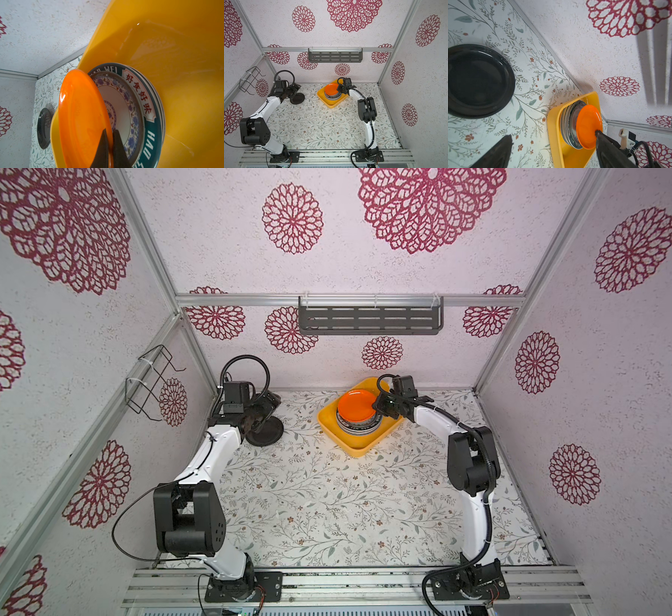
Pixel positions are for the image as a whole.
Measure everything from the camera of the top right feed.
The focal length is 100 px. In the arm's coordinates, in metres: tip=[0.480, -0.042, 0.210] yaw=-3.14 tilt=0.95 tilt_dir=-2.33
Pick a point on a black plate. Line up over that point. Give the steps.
Black plate: at (470, 80)
Going straight down, the gripper lands at: (494, 117)
Gap right in the picture ~ -0.055 m
Gap up in the picture ~ 0.078 m
Picture right, in the arm's axes = (cos(yaw), sin(yaw)) = (cos(-3.14), sin(-3.14)) = (-1.000, -0.002)
Picture up, in the arm's axes = (-sin(yaw), cos(yaw)) = (0.002, -1.000)
Move = gap right * picture right + gap up * picture up = -0.055 * (-1.000, -0.002) + 0.078 * (0.002, -1.000) = (0.055, -0.078) m
New position = tip + move = (0.480, -0.042) + (0.055, -0.078) = (0.535, -0.120) m
Distance to move = sqrt(0.055**2 + (-0.078)**2) = 0.095 m
Lined up to begin with (within 0.02 m)? 0.095 >= 0.02, so no
